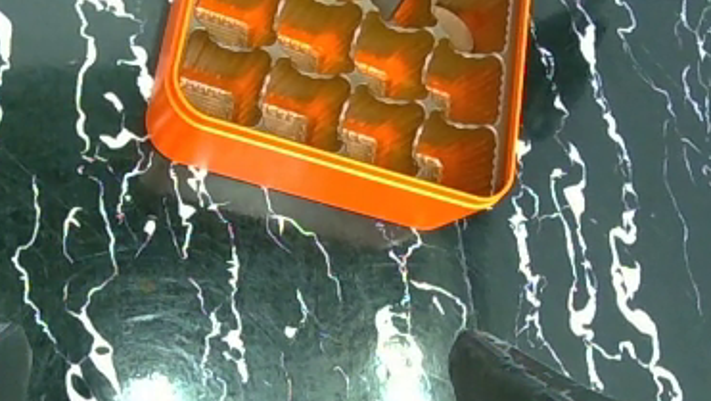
How far do I need to slide sideways to line up with the orange box located at (411, 18)? Measure in centimetres. Roughly is fine. Say it as you would aloud. -> Right by nine centimetres
How far forward along the tool axis does the orange box located at (411, 18) sit relative to the gripper's fingertips? Measure in centimetres. Roughly is fine. Say it as you would aloud. -> Thirty centimetres
